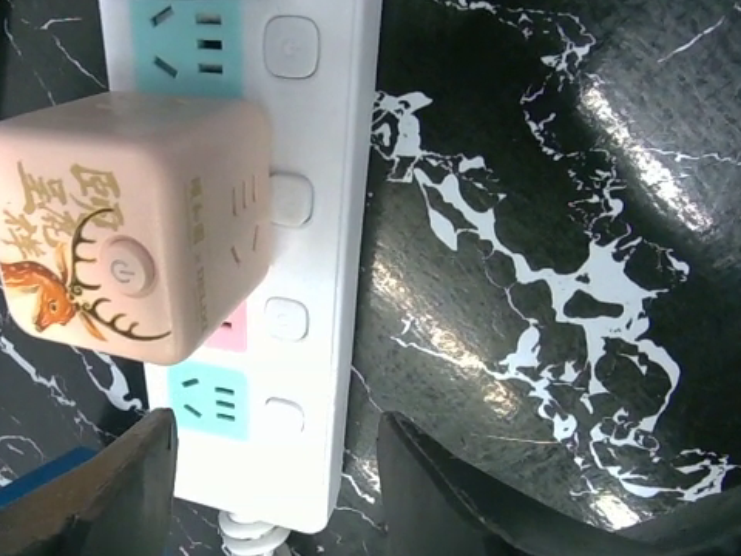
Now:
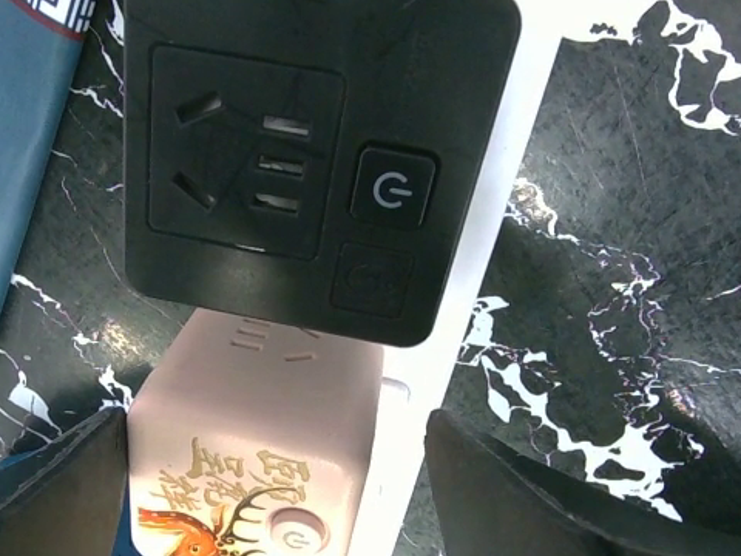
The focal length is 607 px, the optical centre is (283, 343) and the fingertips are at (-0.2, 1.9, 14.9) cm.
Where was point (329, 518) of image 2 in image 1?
[149, 241]
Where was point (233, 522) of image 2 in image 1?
[75, 265]
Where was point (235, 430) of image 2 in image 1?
[51, 145]
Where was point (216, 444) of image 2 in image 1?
[38, 165]
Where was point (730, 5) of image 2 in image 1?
out of view
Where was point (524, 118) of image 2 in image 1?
out of view
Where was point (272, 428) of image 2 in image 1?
[82, 142]
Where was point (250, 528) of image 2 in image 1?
[90, 271]
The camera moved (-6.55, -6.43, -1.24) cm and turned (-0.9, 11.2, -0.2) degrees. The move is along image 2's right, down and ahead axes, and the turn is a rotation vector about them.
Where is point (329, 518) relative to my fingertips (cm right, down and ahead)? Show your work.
Same point in image 1: (149, 241)
Lens distortion: small
Corrected for the turn = (149, 241) rotated by (0.9, -11.2, 0.2) degrees = (17, 223)
Shift in x = 17 − 329 = -312 px
Pixels from centre = 17 − 283 = -266 px
Depth = (focal length × move right − pixels from centre × move ahead) ÷ shift = (607 × (-6.55) − (-266) × (-1.24)) ÷ (-312) = (-3975.85 − 329.84) ÷ (-312) = -4305.69 ÷ (-312) = 13.8 cm
Right of the camera = (x − centre x) × depth ÷ focal length = (329 − 283) × 13.8 ÷ 607 = 1.0 cm
Down from the camera = (y − centre y) × depth ÷ focal length = (518 − 343) × 13.8 ÷ 607 = 4.0 cm
From the fingertips = (right, down, depth) − fingertips = (1.0, 4.0, 13.8) − (-0.2, 1.9, 14.9) = (1.2, 2.1, -1.1) cm
Between the fingers? yes
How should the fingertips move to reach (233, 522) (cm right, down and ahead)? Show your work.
Same point in image 1: (75, 265)
Lens distortion: small
Corrected for the turn = (75, 265) rotated by (0.9, -11.2, 0.2) degrees = (-69, 246)
Shift in x = -69 − 233 = -302 px
Pixels from centre = -69 − 283 = -352 px
Depth = (focal length × move right − pixels from centre × move ahead) ÷ shift = (607 × (-6.55) − (-352) × (-1.24)) ÷ (-302) = (-3975.85 − 436.48) ÷ (-302) = -4412.33 ÷ (-302) = 14.6 cm
Right of the camera = (x − centre x) × depth ÷ focal length = (233 − 283) × 14.6 ÷ 607 = -1.2 cm
Down from the camera = (y − centre y) × depth ÷ focal length = (522 − 343) × 14.6 ÷ 607 = 4.3 cm
From the fingertips = (right, down, depth) − fingertips = (-1.2, 4.3, 14.6) − (-0.2, 1.9, 14.9) = (-1.0, 2.4, -0.3) cm
Between the fingers? maybe
